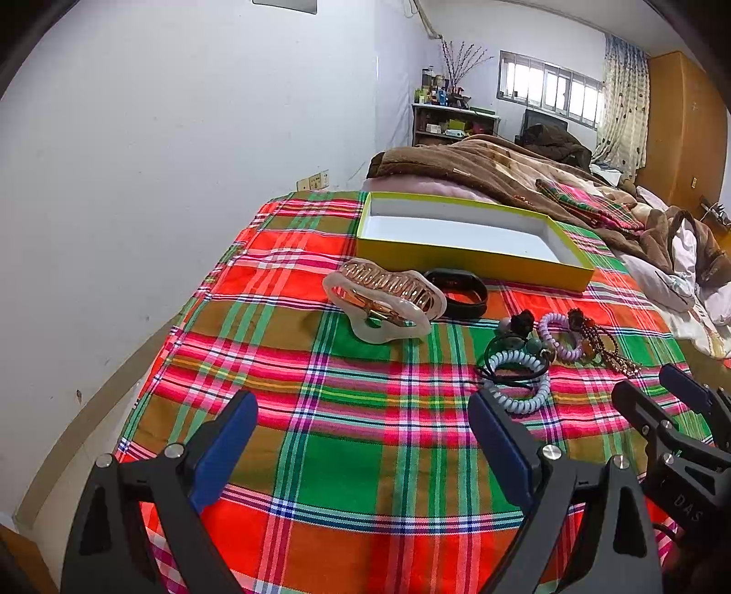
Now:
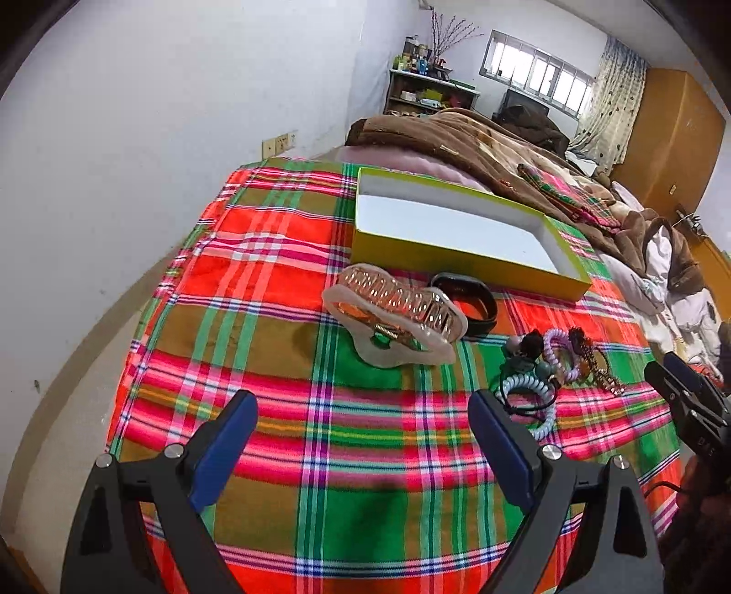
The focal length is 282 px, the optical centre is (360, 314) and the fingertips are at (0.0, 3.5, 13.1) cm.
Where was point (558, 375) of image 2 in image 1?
[551, 349]
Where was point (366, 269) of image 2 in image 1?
[359, 262]
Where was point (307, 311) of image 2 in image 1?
[315, 303]
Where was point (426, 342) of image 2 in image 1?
[407, 315]
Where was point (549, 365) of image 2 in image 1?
[541, 341]
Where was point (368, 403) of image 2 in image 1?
[357, 370]
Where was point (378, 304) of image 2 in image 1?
[362, 284]
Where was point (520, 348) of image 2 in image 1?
[510, 327]
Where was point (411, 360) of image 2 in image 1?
[399, 335]
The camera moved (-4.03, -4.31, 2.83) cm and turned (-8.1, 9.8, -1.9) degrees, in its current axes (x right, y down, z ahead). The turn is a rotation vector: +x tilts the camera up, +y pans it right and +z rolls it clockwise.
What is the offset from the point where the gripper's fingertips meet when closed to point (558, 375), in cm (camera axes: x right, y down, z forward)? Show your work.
Same point in image 1: (551, 349)
Lens distortion: too large to triangulate
Depth by eye ≈ 17.5 cm
Right of the camera ≈ 15.4 cm
Down from the camera ≈ 4.7 cm
Offset = (right, down, depth) - fingertips = (15.4, 4.7, 17.5) - (0.0, 3.5, 13.1) = (15.4, 1.2, 4.4) cm
Between the fingers? no
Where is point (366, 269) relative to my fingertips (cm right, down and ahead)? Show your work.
Same point in image 1: (359, 262)
Lens distortion: small
Corrected for the turn = (359, 262) rotated by (8.1, -9.8, 1.9) degrees = (312, 217)
Parallax in x = 312 - 366 = -54 px
Pixels from centre = 312 - 360 = -48 px
Depth = (focal length * move right - pixels from centre * move ahead) / parallax = (282 * (-4.03) - (-48) * 2.83) / (-54) = (-1136.46 - (-135.84)) / (-54) = -1000.62 / (-54) = 18.5 cm
Right of the camera = (x - centre x) * depth / focal length = (366 - 360) * 18.5 / 282 = 0.4 cm
Down from the camera = (y - centre y) * depth / focal length = (269 - 314) * 18.5 / 282 = -3.0 cm
Offset = (right, down, depth) - fingertips = (0.4, -3.0, 18.5) - (0.0, 3.5, 13.1) = (0.4, -6.5, 5.4) cm
Between the fingers? no
